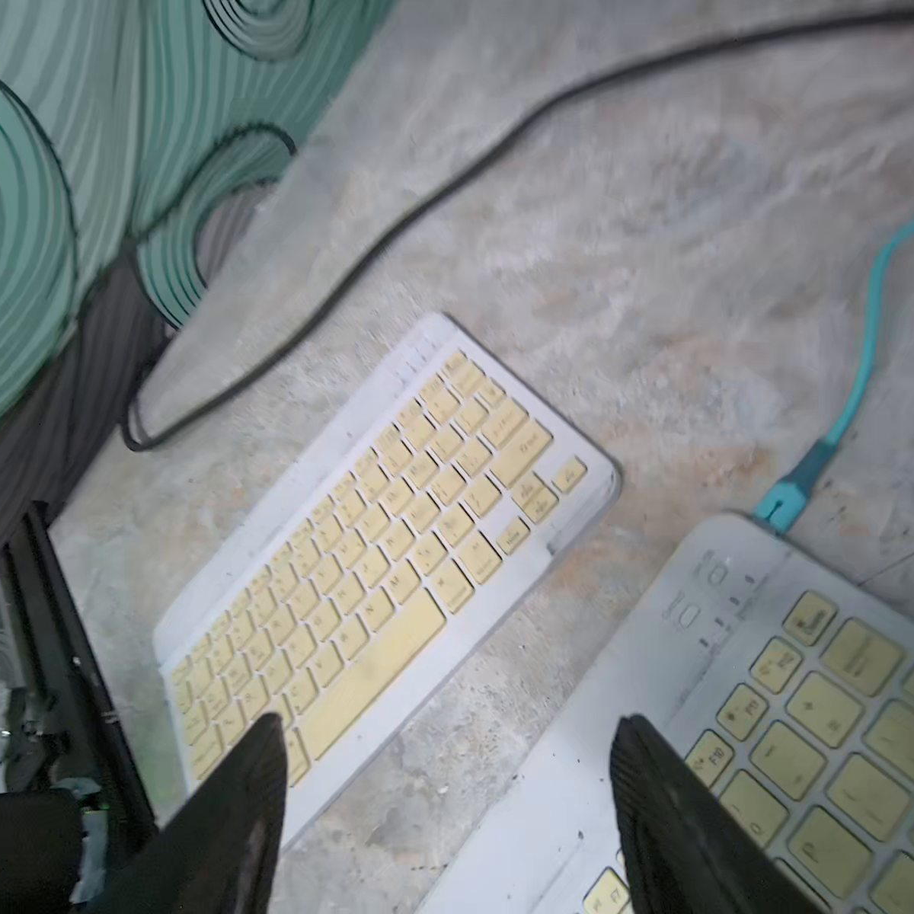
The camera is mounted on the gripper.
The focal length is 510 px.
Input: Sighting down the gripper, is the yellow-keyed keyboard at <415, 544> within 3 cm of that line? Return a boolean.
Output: false
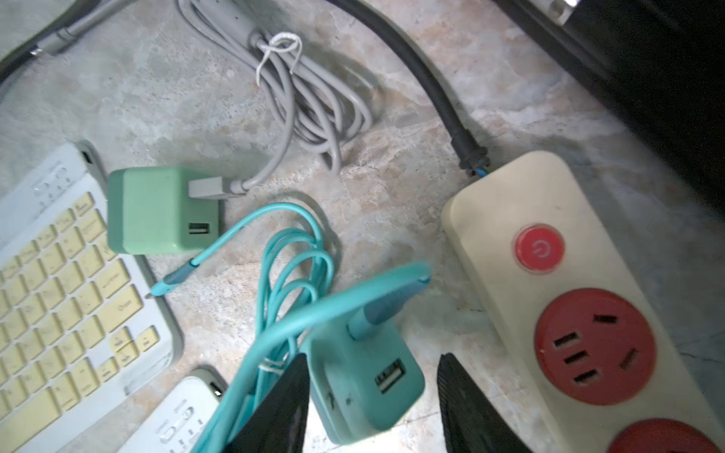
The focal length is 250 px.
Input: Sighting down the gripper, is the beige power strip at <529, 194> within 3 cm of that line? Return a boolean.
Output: false
